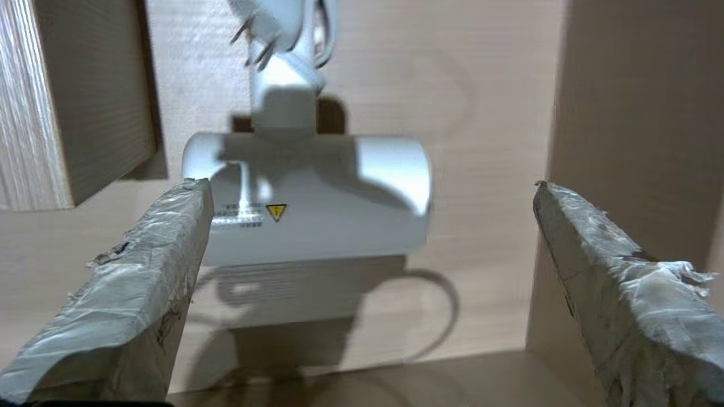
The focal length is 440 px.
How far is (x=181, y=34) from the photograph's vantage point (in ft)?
0.713

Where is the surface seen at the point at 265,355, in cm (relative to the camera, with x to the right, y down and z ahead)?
(-6.2, 9.8, 27.4)

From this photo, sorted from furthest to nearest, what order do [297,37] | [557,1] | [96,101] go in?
[557,1] → [297,37] → [96,101]

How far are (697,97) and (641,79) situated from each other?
30mm

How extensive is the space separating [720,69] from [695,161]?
0.116ft

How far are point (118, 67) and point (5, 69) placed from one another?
0.067 m

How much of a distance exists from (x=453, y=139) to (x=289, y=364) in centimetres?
17.5

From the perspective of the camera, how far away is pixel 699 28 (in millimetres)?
183

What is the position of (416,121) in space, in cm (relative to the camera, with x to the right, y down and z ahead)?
(3.1, -4.7, 25.4)

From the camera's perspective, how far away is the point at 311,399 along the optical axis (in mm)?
273

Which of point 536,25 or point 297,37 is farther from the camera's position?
point 536,25

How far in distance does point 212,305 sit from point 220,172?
0.348 feet

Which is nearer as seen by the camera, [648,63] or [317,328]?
[648,63]

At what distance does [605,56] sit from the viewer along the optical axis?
22.9 centimetres

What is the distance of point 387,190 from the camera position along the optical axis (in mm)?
202

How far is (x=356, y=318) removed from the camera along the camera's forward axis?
0.276 meters

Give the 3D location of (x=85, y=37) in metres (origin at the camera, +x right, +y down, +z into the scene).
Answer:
(-0.097, -0.058, 0.150)

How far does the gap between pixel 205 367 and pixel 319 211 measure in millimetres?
147

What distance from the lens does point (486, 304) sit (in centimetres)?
29.4

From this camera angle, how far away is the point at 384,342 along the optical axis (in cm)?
28.7

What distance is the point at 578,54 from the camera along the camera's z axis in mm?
246

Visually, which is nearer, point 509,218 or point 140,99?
point 140,99

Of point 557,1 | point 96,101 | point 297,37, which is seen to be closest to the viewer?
point 96,101
